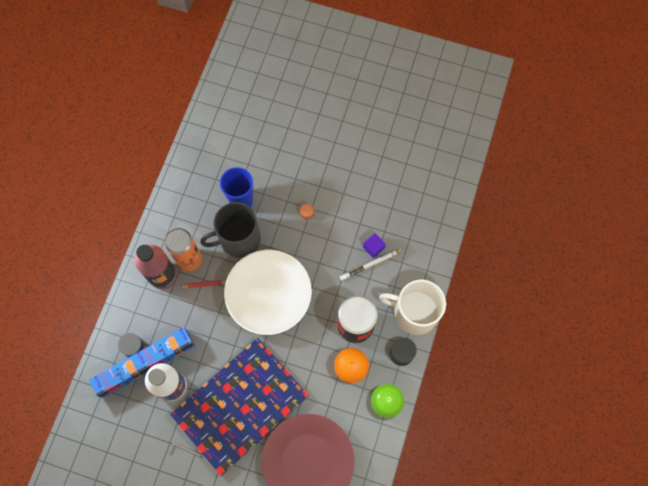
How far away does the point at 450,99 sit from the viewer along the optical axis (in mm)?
1685

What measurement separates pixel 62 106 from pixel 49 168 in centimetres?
21.1

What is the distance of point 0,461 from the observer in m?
2.036

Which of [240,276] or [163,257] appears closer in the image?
[163,257]

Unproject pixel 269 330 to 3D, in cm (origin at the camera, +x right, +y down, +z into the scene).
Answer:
(-10.9, 17.4, 150.6)

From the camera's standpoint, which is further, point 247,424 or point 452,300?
point 452,300

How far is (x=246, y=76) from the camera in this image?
5.585ft

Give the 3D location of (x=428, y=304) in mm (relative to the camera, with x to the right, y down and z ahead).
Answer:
(213, 125, 1541)

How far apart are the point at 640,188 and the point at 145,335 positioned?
5.089 ft

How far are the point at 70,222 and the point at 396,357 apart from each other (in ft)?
3.993

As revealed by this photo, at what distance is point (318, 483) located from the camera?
143.7 cm

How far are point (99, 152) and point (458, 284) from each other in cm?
115.4

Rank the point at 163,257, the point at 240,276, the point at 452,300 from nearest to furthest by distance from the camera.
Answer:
the point at 163,257 < the point at 240,276 < the point at 452,300

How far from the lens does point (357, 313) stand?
1.427 meters

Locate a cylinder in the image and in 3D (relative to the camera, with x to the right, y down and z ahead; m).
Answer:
[130, 344], at (-0.383, 0.202, 1.494)

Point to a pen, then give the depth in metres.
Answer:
[368, 265], 1.560 metres

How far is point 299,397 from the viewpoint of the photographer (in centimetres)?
147.6

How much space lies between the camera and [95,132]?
232.7 cm

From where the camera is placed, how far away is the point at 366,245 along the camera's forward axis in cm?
154.8
